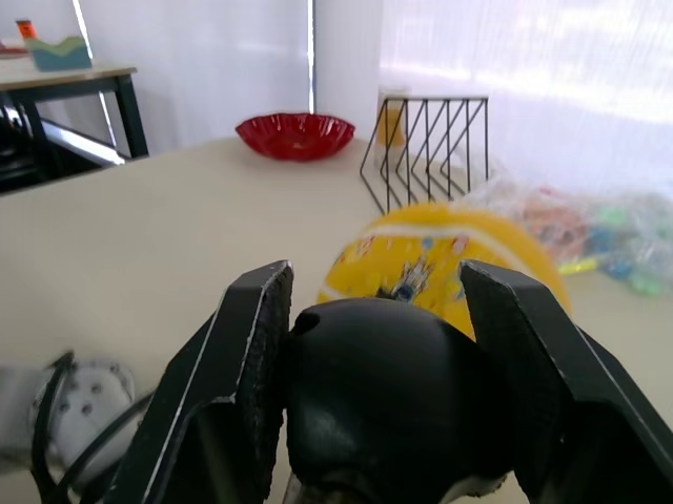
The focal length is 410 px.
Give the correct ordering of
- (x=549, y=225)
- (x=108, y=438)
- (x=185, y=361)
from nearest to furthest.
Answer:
(x=185, y=361)
(x=108, y=438)
(x=549, y=225)

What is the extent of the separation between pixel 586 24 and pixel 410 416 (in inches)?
30.06

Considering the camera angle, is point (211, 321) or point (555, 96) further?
point (555, 96)

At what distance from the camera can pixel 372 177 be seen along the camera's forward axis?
0.721 metres

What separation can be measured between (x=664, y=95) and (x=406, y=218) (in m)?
0.570

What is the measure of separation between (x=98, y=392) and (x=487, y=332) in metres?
0.245

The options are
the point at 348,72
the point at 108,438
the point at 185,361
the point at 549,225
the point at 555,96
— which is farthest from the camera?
the point at 348,72

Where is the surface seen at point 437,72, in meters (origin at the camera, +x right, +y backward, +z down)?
(0.203, -0.805, -0.349)

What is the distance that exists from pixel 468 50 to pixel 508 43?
74 mm

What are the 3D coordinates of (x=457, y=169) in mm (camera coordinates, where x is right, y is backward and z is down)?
(225, -752, -147)

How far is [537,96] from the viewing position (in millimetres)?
697

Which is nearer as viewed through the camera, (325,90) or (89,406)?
(89,406)

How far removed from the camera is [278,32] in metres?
1.064

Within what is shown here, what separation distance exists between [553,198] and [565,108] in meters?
0.203

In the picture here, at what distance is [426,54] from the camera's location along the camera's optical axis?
80.9 cm

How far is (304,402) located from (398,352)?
0.018 metres

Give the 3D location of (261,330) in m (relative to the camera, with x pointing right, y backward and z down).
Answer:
(-0.013, -0.070, 0.014)

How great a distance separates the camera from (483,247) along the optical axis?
232 mm

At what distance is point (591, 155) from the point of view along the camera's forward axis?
67.1 cm

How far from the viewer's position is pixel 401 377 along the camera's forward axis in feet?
0.217

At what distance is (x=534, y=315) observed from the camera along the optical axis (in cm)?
6.7

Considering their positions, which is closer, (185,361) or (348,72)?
(185,361)

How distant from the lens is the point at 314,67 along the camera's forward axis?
3.313 feet
